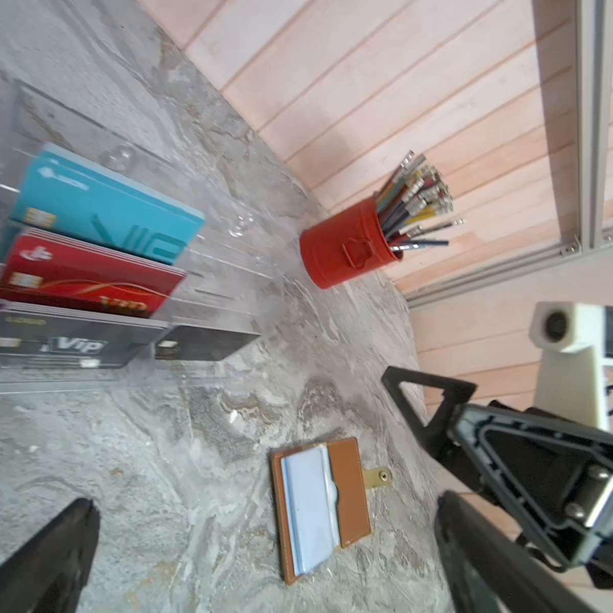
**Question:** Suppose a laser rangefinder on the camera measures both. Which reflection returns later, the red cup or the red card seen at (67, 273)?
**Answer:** The red cup

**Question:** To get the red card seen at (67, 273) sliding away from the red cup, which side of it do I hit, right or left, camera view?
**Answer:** Right

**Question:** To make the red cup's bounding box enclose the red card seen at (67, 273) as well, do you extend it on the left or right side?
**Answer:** Left

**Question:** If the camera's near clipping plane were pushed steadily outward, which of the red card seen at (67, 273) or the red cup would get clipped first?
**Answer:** The red card

